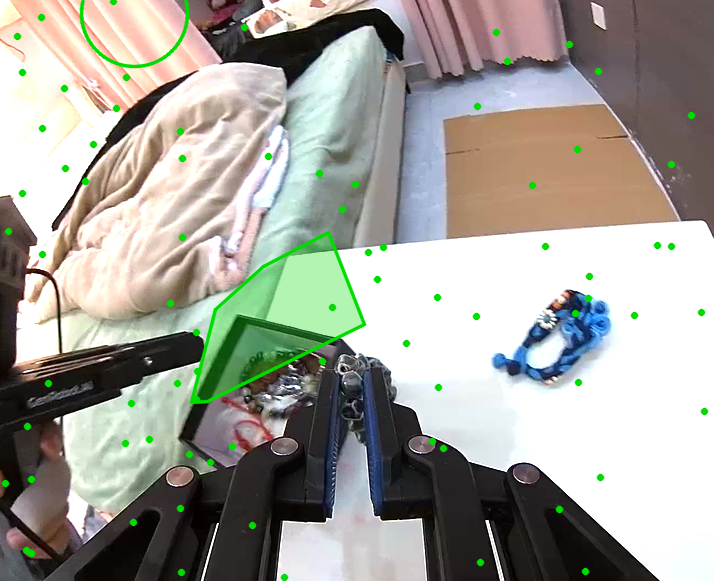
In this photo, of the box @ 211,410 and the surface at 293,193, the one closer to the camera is the box @ 211,410.
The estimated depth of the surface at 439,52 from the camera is 120.4 cm.
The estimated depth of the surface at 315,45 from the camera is 88.3 cm.
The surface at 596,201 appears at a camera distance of 73.2 cm.
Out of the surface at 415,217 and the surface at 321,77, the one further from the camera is the surface at 415,217.
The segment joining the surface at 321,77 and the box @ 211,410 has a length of 80.0 cm.
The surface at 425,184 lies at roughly 102.7 cm from the camera.
